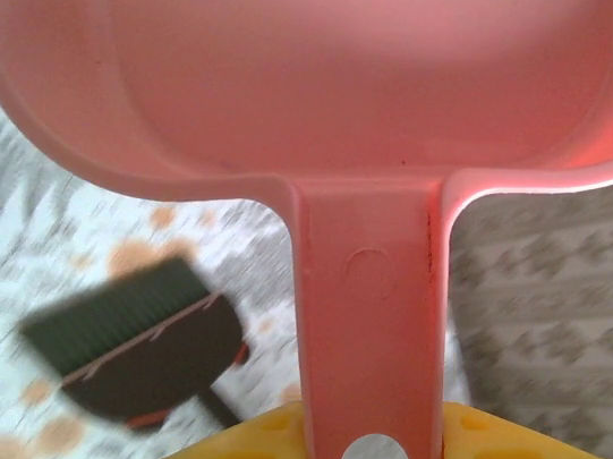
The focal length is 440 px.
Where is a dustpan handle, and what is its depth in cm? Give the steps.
Location: (371, 244)
Edge pixels: (300, 356), (442, 356)
Span in pixels = 442 - 300 = 142 px
Actual span ≈ 2.4 cm
Distance from the camera = focal length * actual span / span in pixels = 440 * 2.4 / 142 = 7.4 cm
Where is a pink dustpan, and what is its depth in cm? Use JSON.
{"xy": [364, 113], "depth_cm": 10.8}
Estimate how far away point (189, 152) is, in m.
0.105
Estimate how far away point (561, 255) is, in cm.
67.4
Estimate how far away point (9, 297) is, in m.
0.322
